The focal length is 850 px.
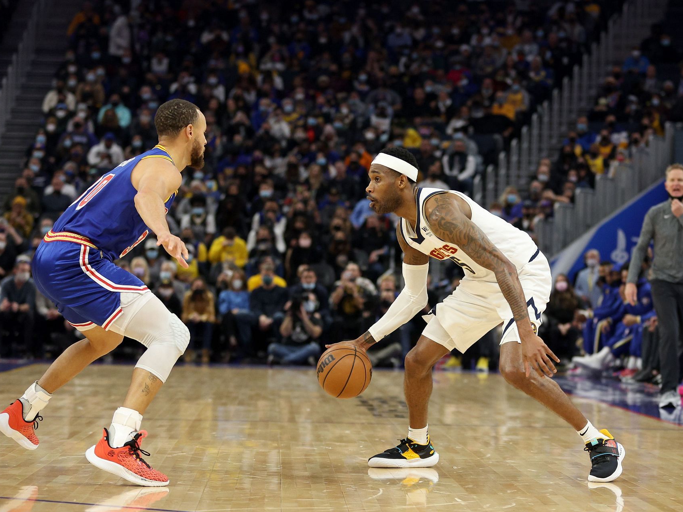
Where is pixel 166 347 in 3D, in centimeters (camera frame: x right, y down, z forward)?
(-86, 45, 413)

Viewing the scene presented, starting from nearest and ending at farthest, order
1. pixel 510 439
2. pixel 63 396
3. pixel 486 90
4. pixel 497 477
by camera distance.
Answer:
pixel 497 477
pixel 510 439
pixel 63 396
pixel 486 90

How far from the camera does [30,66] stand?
20.4 metres

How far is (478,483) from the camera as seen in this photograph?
4.25m

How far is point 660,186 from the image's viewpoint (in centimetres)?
1436

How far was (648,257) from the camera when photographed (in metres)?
11.5

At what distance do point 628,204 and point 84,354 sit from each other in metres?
11.5

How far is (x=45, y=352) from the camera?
12.4 metres

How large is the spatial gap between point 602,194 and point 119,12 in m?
12.6

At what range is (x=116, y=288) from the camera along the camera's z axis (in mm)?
4125

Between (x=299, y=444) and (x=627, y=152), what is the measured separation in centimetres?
1189

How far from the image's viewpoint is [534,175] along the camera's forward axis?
615 inches

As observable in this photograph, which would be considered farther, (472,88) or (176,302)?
(472,88)

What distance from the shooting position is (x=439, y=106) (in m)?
17.5

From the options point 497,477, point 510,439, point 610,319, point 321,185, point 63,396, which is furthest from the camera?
point 321,185

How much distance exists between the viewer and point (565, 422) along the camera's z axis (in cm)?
645

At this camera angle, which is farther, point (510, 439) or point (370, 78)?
point (370, 78)

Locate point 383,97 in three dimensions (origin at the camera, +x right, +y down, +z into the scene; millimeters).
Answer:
(884, -3328, 17772)

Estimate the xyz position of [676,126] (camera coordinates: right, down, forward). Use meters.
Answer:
(5.85, -2.27, 14.82)

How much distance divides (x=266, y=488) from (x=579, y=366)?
7.91m

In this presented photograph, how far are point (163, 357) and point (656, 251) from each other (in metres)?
4.81

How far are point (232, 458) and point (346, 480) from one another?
805mm

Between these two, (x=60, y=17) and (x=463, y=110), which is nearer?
(x=463, y=110)
